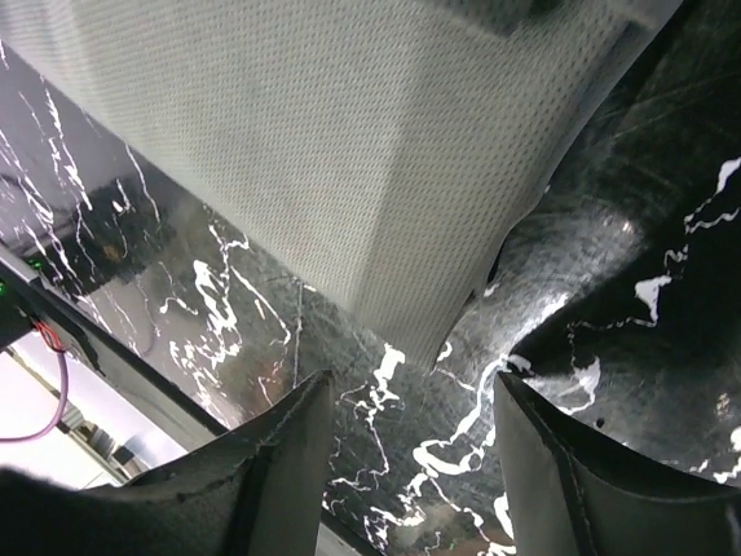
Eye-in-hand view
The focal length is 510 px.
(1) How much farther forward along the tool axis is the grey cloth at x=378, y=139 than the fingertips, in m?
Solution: 0.011 m.
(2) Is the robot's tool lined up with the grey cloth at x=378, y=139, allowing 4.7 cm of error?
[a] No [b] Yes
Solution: a
